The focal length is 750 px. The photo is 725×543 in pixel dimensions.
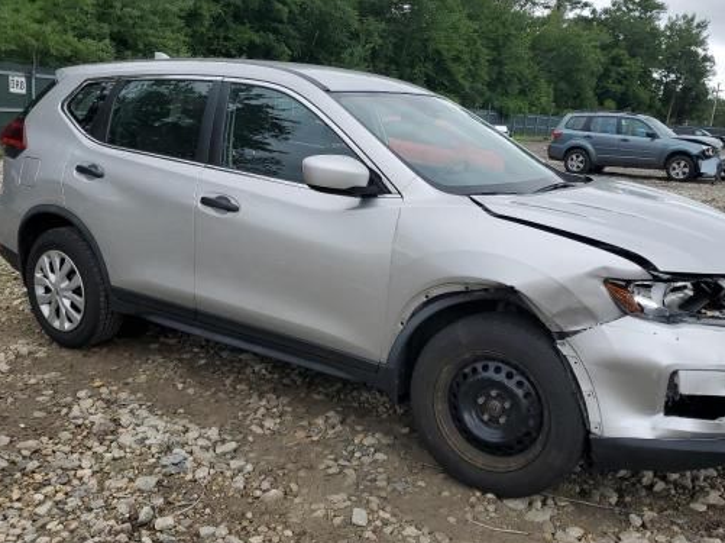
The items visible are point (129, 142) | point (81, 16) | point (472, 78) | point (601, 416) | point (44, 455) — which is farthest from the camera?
point (472, 78)

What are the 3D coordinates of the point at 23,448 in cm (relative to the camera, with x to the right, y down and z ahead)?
(-156, 81, 348)

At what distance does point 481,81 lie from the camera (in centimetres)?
4898

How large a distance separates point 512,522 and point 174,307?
2.10 m

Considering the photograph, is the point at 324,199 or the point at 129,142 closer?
the point at 324,199

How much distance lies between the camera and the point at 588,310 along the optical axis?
2735mm

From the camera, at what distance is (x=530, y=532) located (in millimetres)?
2899

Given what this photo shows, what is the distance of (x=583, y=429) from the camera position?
9.19 ft

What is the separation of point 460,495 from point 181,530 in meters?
1.14

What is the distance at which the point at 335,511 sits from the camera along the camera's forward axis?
303cm

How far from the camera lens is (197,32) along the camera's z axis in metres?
30.3

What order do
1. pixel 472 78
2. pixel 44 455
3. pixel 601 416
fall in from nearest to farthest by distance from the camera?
pixel 601 416 → pixel 44 455 → pixel 472 78

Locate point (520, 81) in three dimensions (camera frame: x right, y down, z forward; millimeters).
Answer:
(11553, -13861, 54568)

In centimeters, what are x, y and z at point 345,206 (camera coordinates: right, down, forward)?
(-8, -29, 335)

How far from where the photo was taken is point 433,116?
156 inches

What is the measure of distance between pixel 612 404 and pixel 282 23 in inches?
1383

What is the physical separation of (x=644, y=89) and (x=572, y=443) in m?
84.1

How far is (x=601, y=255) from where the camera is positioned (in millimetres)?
2768

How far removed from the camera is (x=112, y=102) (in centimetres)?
440

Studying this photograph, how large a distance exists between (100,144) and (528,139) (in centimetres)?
4486

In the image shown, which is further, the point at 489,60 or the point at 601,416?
the point at 489,60

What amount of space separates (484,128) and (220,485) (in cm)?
241

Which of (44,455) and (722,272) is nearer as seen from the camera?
(722,272)
